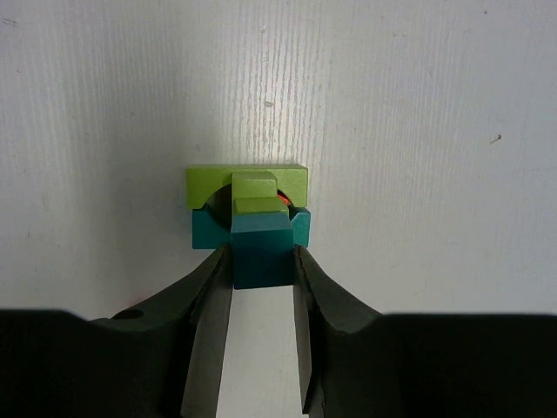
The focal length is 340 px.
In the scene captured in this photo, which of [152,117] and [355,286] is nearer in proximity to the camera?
[152,117]

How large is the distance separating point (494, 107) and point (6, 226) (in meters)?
0.348

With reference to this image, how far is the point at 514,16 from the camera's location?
0.780 ft

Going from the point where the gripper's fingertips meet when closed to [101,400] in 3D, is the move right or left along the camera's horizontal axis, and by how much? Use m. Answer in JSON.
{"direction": "left", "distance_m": 0.016}

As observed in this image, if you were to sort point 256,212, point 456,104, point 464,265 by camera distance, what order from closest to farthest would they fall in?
point 256,212
point 456,104
point 464,265

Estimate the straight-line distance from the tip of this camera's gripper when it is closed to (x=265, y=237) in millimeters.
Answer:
13

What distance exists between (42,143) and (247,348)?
200 millimetres

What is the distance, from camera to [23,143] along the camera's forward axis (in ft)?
0.673

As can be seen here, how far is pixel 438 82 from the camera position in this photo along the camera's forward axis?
0.786ft

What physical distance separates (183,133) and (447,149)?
0.191 metres

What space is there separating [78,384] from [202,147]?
198mm

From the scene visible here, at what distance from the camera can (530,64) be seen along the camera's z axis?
24.8 centimetres

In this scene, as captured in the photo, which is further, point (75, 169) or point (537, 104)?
point (537, 104)

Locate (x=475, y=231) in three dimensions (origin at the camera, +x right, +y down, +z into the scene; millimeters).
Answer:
(160, 14, 275)

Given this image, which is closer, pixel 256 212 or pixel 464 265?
pixel 256 212

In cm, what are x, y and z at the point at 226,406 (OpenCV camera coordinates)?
(-4.2, 15.6, 27.5)

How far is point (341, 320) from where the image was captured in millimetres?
70

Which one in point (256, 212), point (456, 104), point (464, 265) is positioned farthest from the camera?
point (464, 265)

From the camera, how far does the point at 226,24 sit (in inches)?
8.21

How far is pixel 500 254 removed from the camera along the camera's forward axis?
28.4cm

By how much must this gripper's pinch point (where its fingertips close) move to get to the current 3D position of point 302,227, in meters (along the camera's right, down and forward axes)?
(0.022, -0.008, 0.074)

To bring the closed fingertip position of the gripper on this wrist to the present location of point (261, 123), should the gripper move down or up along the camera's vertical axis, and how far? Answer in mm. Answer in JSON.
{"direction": "up", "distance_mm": 77}

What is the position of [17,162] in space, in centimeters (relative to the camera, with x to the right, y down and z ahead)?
(-16.1, -3.2, 20.7)

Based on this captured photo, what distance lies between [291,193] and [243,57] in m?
0.091

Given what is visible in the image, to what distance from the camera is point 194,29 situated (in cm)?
20.6

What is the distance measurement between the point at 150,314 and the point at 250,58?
0.613 feet

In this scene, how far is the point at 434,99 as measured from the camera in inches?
9.54
